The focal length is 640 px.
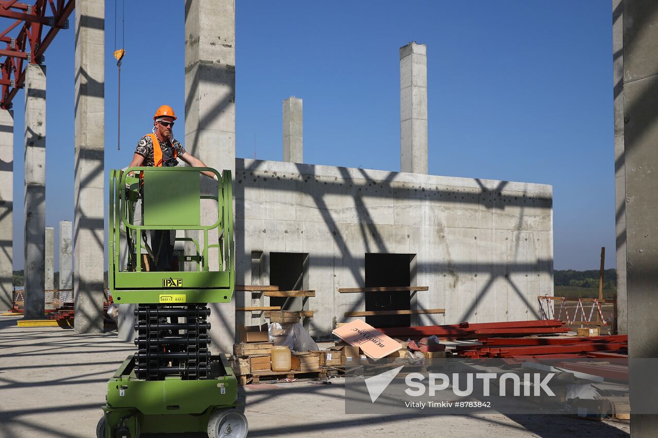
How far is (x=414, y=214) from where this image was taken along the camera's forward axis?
62.0 ft

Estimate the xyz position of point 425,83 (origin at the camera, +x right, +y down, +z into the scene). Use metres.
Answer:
(3.55, -5.00, 23.81)

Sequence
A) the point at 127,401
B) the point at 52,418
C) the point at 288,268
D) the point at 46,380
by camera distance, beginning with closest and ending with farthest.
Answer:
the point at 127,401 < the point at 52,418 < the point at 46,380 < the point at 288,268

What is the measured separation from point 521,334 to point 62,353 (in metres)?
10.8

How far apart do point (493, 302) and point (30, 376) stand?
13786 millimetres

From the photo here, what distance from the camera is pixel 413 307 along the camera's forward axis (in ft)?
61.1

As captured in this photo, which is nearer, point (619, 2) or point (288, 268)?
point (619, 2)

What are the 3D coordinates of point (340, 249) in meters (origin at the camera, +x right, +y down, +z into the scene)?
(0.32, 0.85, 17.67)

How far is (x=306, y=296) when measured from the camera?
15.6 m

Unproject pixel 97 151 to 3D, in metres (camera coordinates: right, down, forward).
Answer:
(-7.10, -2.06, 19.67)

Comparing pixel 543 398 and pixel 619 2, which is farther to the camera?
pixel 619 2

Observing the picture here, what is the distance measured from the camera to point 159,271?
663 cm

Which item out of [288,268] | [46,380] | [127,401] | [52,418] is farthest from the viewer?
[288,268]

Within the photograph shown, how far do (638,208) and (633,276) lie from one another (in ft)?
1.81

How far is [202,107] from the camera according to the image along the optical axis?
12348 mm

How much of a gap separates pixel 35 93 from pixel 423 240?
1707cm

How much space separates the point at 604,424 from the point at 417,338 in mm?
7520

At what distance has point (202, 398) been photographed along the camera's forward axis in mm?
6111

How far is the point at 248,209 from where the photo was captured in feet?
53.4

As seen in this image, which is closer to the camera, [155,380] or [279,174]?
[155,380]

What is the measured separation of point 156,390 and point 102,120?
15.6 m

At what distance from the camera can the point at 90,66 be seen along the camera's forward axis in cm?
1969

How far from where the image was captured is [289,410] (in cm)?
795
